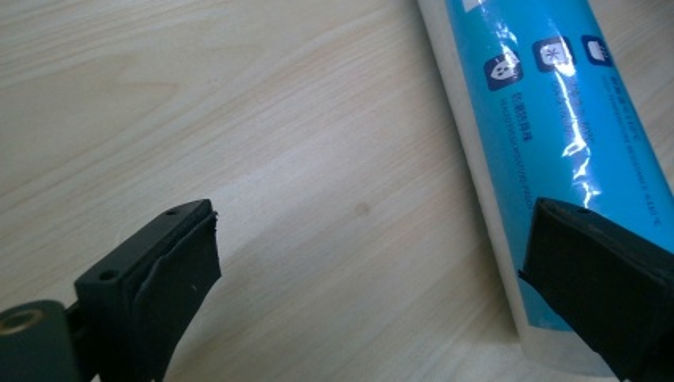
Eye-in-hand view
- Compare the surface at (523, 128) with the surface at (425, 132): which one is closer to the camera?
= surface at (523, 128)
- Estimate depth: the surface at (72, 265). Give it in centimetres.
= 11.8
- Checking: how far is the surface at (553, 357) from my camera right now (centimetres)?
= 11.5
